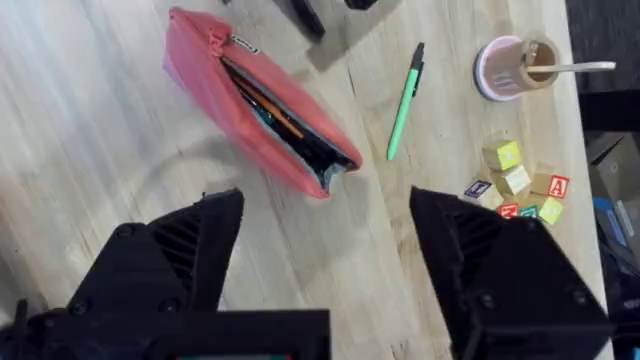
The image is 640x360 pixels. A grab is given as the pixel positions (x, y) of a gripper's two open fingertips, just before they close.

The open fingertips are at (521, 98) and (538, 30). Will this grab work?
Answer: Yes

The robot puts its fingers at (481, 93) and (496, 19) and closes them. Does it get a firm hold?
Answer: No

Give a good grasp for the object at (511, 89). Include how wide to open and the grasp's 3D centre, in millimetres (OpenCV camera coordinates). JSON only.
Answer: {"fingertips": [[522, 30], [527, 100]], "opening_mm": 80, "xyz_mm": [234, -127, 426]}

